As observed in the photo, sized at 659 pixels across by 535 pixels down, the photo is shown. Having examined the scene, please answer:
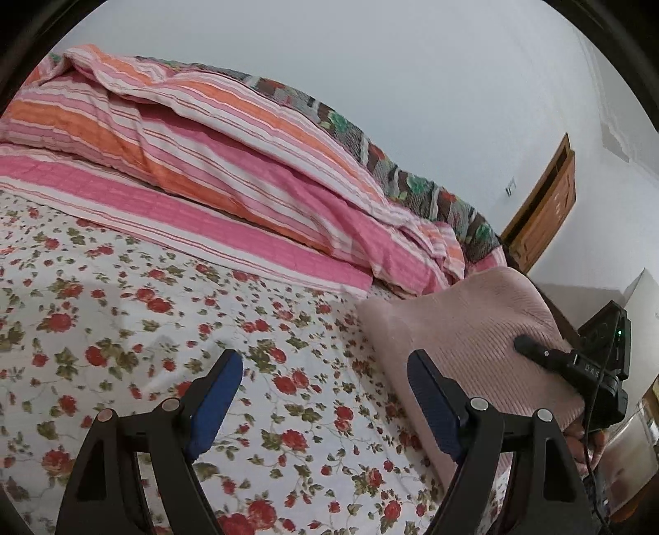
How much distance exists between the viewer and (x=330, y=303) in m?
0.403

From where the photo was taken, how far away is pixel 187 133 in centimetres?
26.9

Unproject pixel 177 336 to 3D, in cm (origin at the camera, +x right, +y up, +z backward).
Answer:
(-13.0, -4.4, -19.2)

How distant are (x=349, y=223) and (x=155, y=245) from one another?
0.314 m

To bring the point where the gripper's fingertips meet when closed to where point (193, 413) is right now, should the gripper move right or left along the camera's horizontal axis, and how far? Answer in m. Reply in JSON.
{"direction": "left", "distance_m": 0.043}

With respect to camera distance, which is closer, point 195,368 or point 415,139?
point 195,368

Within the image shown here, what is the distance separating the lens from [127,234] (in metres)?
0.232

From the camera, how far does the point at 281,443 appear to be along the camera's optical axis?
16.7cm

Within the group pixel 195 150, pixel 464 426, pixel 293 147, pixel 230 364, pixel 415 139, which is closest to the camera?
pixel 464 426

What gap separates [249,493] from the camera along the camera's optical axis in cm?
11.7

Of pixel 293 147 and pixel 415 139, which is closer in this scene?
pixel 293 147

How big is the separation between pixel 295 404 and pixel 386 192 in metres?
0.558

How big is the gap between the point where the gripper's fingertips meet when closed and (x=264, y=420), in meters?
0.100

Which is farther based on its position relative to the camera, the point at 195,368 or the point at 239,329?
the point at 239,329

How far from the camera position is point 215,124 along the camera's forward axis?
273 millimetres

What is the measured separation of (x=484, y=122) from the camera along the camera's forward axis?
73.5cm

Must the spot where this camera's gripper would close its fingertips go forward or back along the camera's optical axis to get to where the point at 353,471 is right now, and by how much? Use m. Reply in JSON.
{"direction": "forward", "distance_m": 0.041}

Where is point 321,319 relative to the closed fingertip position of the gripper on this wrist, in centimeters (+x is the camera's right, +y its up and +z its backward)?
(-0.5, -1.3, -22.4)

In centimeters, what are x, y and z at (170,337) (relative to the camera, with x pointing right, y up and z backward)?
(-13.4, -4.4, -18.6)

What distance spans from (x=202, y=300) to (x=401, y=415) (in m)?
0.263

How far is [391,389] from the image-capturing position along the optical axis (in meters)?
0.303

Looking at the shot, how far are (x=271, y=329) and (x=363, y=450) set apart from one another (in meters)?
0.164

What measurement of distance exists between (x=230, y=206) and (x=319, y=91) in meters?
0.397

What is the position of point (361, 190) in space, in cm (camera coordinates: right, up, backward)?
(6.8, 18.1, -45.0)

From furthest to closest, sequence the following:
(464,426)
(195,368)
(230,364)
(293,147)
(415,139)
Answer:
1. (415,139)
2. (293,147)
3. (195,368)
4. (230,364)
5. (464,426)

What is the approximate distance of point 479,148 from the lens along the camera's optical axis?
82.5 cm

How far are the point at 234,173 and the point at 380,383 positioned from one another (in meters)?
0.354
